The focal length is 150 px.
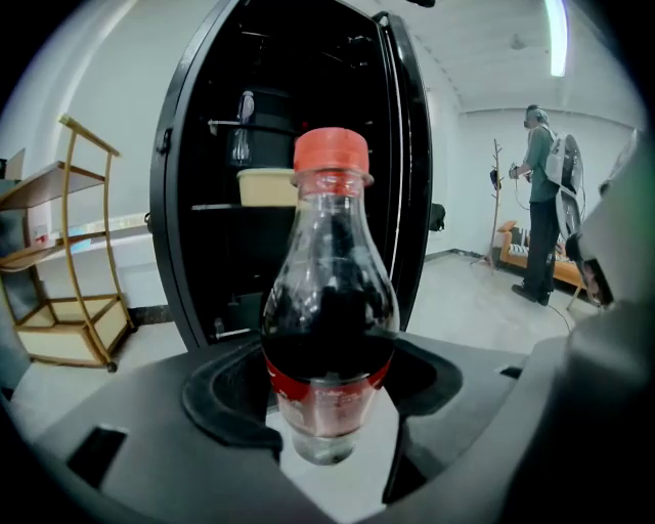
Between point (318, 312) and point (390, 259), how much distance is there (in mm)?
255

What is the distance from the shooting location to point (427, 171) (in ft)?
0.714

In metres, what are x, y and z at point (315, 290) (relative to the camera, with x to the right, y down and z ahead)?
(-0.005, 0.015, 0.075)

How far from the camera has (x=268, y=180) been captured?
0.183 m

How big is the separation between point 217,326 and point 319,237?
26.5 cm

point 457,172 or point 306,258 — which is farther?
point 457,172

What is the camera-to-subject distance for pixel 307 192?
0.083 metres

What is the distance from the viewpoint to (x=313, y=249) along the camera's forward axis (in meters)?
0.082

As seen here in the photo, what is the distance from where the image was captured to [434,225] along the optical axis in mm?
1523

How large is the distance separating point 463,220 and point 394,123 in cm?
302.0

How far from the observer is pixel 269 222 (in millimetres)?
441

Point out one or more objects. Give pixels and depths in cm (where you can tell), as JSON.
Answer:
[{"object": "person", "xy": [537, 204]}, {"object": "bottle", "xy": [328, 307], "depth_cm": 7.2}, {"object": "wooden rack", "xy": [70, 341]}, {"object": "beige container", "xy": [268, 187], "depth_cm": 18.7}]

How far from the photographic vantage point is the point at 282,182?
0.622 ft

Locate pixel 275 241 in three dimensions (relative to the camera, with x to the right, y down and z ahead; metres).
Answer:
(-0.156, -0.057, 0.469)

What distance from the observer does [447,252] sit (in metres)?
2.193

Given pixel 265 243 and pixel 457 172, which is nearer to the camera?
pixel 265 243

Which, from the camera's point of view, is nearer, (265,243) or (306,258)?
(306,258)

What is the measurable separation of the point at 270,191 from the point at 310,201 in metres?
0.137
